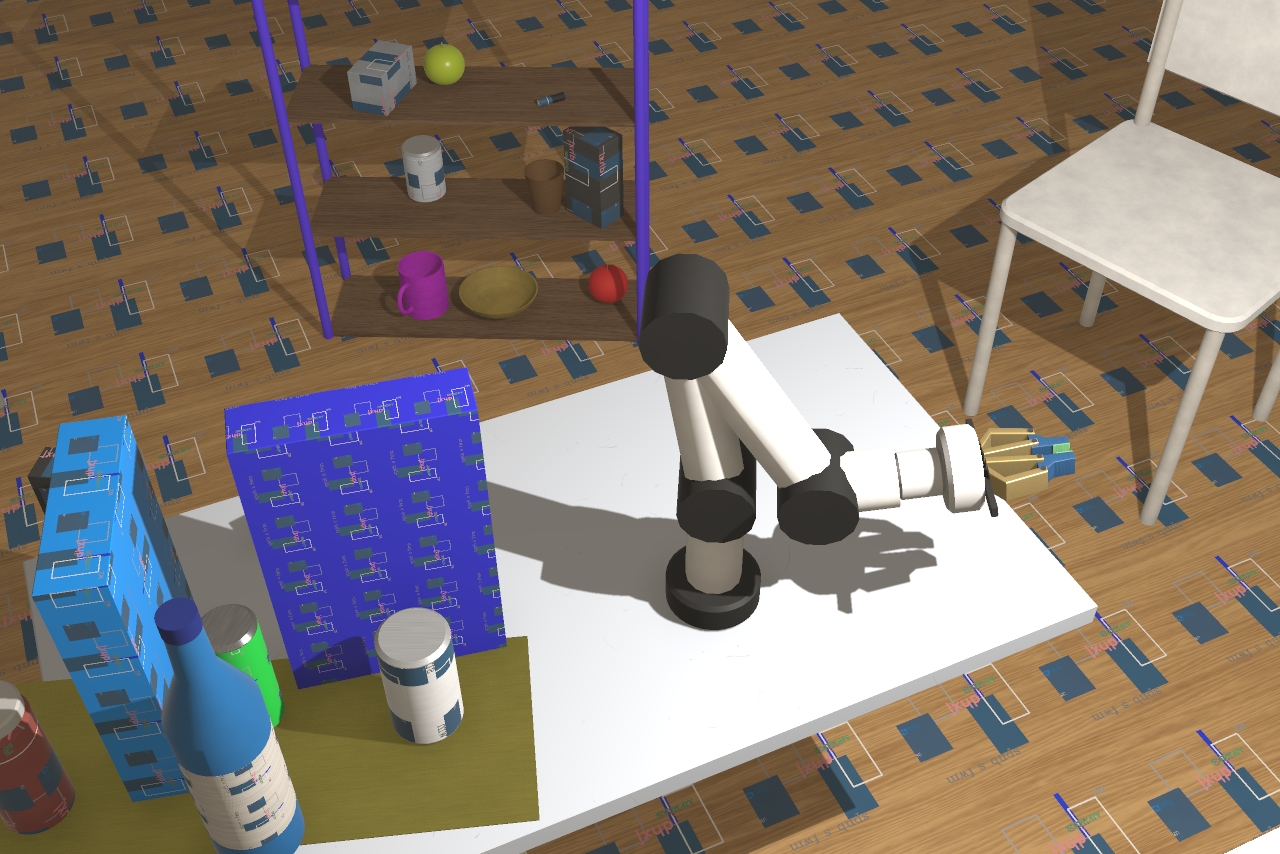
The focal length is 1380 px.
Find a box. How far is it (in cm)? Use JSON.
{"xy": [112, 595], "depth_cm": 103.4}
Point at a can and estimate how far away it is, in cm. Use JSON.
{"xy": [419, 674], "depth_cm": 117.9}
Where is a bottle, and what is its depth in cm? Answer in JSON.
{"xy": [225, 743], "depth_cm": 103.8}
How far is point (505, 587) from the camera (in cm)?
138.8
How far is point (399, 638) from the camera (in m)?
1.189
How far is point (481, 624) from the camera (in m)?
1.300
